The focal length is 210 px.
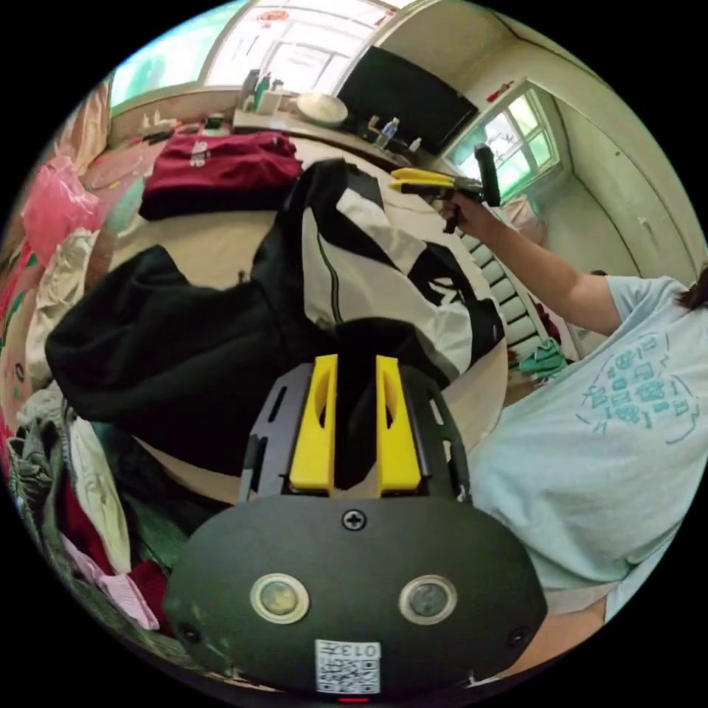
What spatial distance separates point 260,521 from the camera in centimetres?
4.3

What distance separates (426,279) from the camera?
47.6 cm

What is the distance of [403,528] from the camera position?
0.043 metres

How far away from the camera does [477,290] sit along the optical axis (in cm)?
70.6

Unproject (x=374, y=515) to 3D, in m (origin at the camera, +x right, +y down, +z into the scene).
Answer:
(0.004, 0.041, 0.046)

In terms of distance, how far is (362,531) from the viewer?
43mm

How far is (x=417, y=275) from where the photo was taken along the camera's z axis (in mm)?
459

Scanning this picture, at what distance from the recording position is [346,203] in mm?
438

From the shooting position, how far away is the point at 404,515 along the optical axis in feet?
0.151

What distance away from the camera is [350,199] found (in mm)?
452
